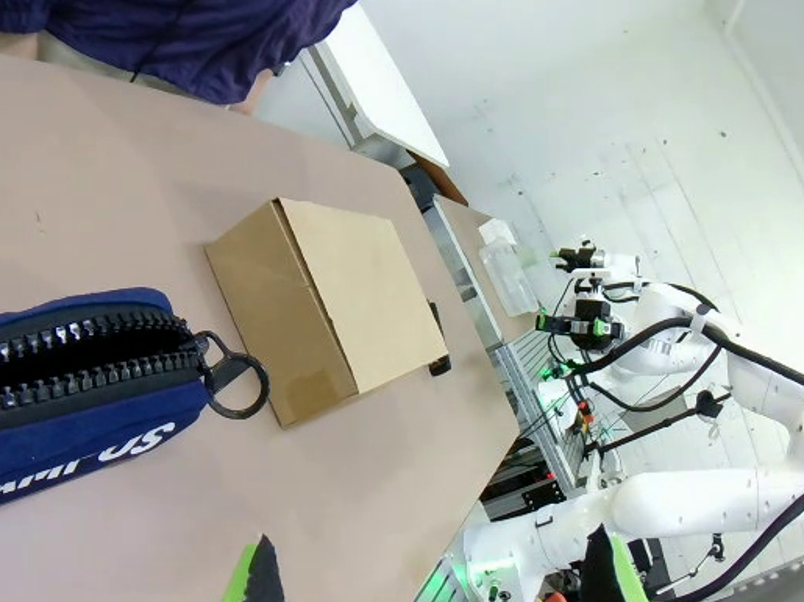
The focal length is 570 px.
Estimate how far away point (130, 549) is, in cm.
31.7
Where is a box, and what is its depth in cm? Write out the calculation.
Pixel: (319, 283)
Edge pixels: (281, 200), (366, 391)
Apparent size = √((366 - 281)² + (391 - 200)²) = 209 px
Real size ≈ 17.7 cm
Depth = focal length · real size / apparent size = 570 · 17.7 / 209 = 48.3 cm
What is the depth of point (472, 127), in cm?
326.9
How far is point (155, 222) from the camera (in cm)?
44.7
